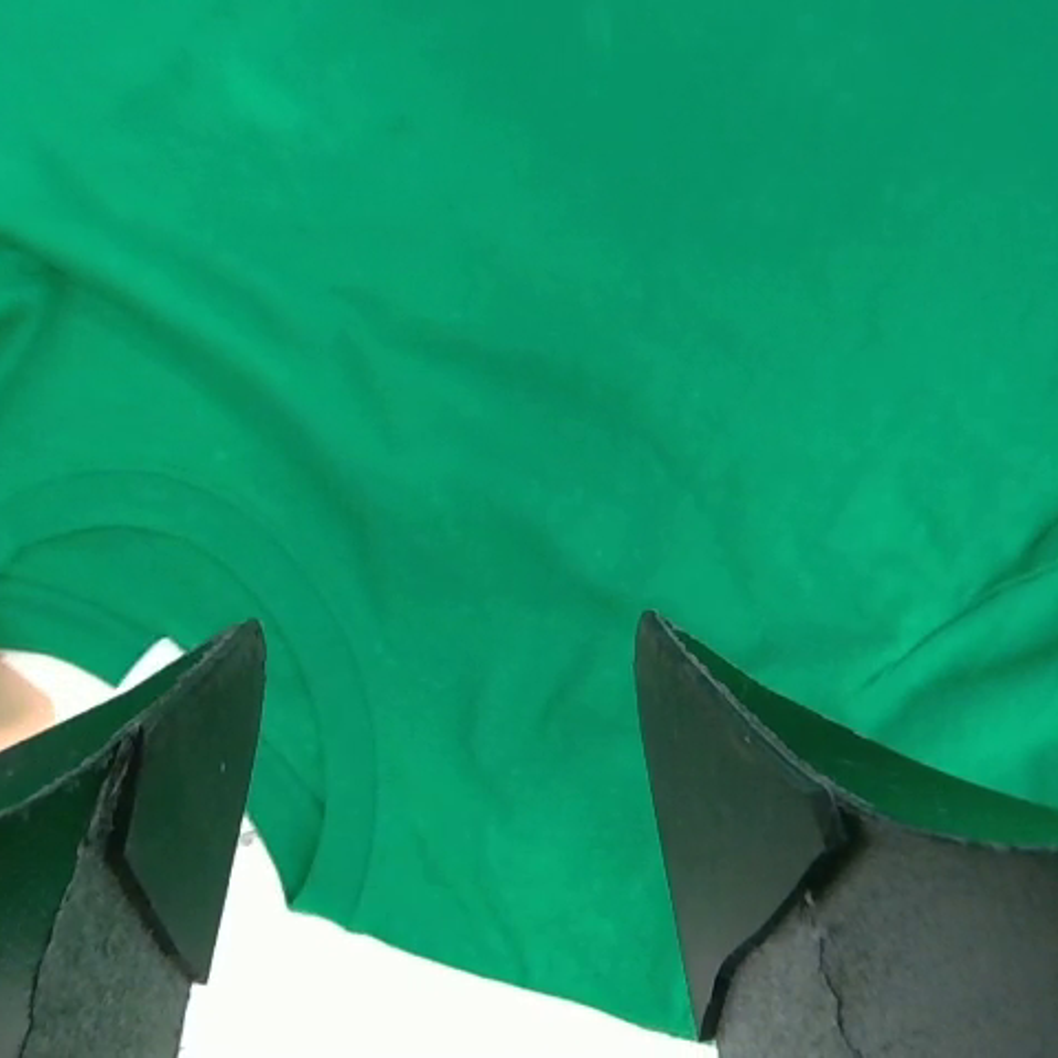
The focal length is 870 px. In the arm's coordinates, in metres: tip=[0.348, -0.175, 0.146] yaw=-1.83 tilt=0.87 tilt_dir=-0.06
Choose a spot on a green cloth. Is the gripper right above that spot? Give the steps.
Green cloth: pixel (435, 340)
Spot straight below the gripper: (544, 578)
Offset right in the picture: about -0.035 m
Offset up in the picture: about 0.076 m
Picture right, in the arm's axes = (cos(yaw), sin(yaw)) = (cos(-1.83), sin(-1.83)) = (-0.256, -0.967)
Picture up, in the arm's axes = (-sin(yaw), cos(yaw)) = (0.967, -0.256)
Move = offset right * picture right + offset up * picture up = -0.035 * (-0.256, -0.967) + 0.076 * (0.967, -0.256) = (0.082, 0.014) m
Goal = tip + move = (0.348, -0.175) + (0.082, 0.014) = (0.430, -0.161) m
Length of the move = sqrt(0.082^2 + 0.014^2) = 0.083 m
Lined up (within 0.02 m)? 0.083 >= 0.02, so no
